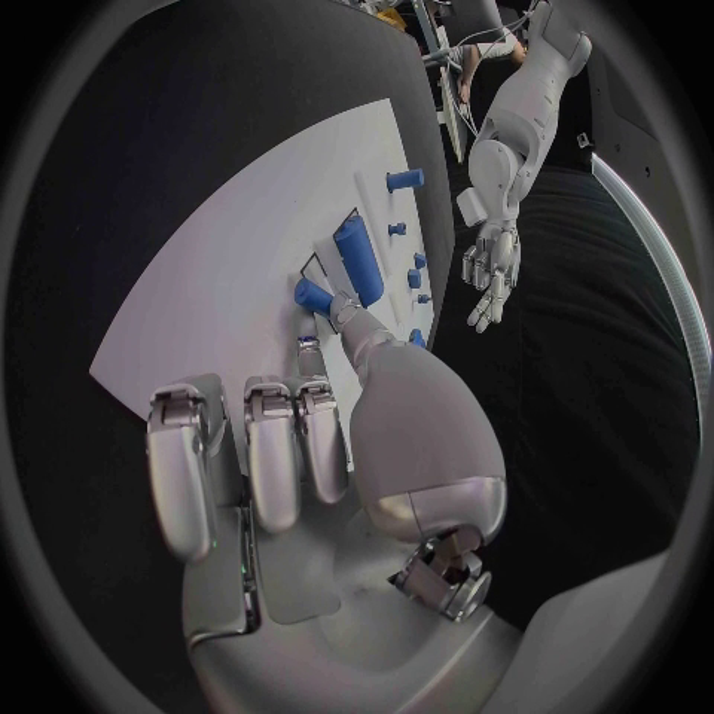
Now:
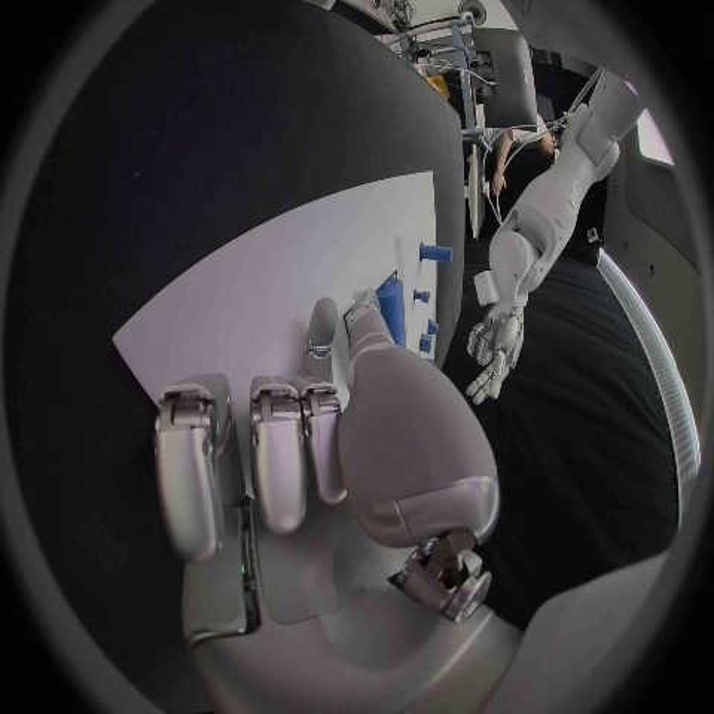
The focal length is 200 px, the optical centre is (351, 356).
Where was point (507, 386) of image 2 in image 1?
[512, 307]
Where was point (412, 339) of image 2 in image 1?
[398, 277]
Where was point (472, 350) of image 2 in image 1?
[467, 276]
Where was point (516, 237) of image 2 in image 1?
[495, 144]
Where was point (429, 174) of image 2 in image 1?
[385, 102]
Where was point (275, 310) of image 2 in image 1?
[226, 287]
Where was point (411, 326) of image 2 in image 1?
[392, 264]
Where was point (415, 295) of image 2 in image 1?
[391, 230]
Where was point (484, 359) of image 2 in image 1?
[481, 283]
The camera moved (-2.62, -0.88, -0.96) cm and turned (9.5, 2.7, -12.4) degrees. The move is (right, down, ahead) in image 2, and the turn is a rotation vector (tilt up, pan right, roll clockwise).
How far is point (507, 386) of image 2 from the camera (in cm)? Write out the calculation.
Match in image 1: (512, 307)
Lens distortion: too large to triangulate
Depth ≈ 82.7 cm
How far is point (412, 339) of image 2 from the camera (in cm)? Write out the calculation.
Match in image 1: (398, 277)
Lens distortion: too large to triangulate
Depth ≈ 28.8 cm
